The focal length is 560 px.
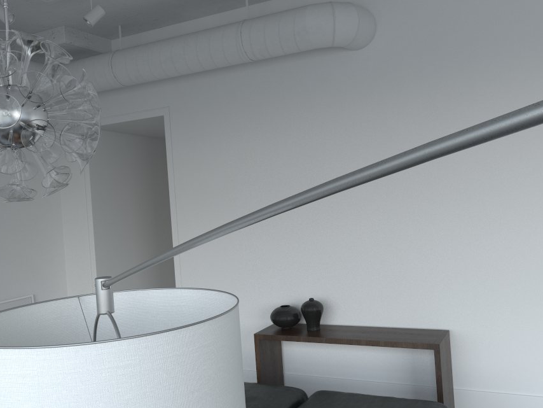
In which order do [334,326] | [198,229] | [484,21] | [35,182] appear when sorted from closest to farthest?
[484,21] < [334,326] < [198,229] < [35,182]

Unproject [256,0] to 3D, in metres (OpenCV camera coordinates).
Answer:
(-0.12, -1.64, 4.52)

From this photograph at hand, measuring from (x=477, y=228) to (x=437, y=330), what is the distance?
77 cm

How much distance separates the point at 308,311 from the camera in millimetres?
4193

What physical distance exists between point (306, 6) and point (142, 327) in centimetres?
335

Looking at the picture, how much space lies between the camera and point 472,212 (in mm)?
3925

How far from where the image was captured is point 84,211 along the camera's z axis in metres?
5.55

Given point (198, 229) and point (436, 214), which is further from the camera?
point (198, 229)

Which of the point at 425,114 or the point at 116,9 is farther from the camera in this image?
the point at 116,9

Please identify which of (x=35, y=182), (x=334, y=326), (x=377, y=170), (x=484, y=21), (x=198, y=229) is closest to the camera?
(x=377, y=170)

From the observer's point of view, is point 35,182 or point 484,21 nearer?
point 484,21

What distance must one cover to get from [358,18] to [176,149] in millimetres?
1975

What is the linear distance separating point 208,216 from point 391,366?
1.93 meters

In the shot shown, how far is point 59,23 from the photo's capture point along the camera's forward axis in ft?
15.5

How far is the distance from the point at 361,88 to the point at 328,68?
32cm

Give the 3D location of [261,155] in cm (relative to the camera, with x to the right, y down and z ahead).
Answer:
(-8, -40, 464)

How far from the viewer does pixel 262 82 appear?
4.61m

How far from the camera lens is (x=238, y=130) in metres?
4.73

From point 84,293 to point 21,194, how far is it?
4076 mm

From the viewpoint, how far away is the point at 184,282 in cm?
504

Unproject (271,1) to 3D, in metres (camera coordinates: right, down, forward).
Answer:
(0.00, -1.63, 4.54)

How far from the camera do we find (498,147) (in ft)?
12.6

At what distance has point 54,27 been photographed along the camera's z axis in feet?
15.8
